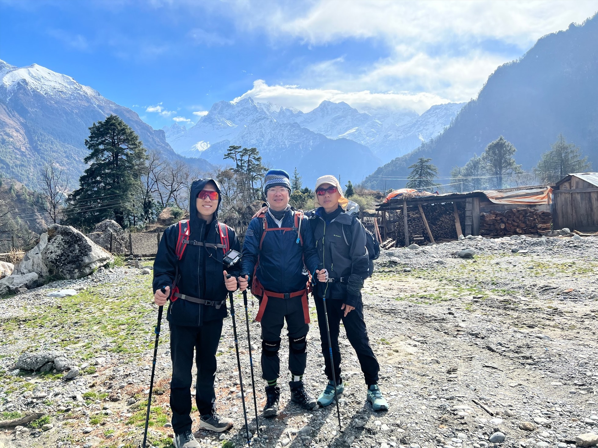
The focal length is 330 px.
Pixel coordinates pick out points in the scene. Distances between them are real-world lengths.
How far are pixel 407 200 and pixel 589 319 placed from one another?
1522 centimetres

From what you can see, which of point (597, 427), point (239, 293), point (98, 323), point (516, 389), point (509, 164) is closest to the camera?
point (597, 427)

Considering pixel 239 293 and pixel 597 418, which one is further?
pixel 239 293

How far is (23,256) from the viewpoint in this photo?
1328 cm

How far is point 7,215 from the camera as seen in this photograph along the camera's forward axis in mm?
47969

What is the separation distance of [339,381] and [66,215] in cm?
3597

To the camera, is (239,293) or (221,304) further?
(239,293)

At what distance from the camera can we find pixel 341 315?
3514mm

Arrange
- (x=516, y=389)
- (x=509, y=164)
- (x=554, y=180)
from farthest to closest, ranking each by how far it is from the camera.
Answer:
1. (x=509, y=164)
2. (x=554, y=180)
3. (x=516, y=389)

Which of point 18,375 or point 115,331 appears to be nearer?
point 18,375

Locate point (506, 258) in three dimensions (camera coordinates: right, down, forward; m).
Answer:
(7.16, 1.19, 11.41)

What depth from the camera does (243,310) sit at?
7457 millimetres

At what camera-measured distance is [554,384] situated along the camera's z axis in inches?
141

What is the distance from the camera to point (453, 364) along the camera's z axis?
4316 millimetres

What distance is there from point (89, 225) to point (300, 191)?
25637 millimetres

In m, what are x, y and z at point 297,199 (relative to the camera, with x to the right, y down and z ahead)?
(-0.17, -3.04, 40.56)

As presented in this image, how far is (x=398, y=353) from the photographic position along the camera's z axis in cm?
479

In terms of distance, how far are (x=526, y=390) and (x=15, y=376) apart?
631cm

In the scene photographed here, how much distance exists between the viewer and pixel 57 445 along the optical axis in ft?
9.84

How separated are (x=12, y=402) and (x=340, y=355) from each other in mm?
3753

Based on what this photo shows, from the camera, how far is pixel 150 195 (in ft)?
139

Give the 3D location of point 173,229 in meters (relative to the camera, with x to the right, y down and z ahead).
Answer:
(-1.18, 0.05, 3.11)

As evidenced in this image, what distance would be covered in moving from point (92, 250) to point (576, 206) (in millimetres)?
23396
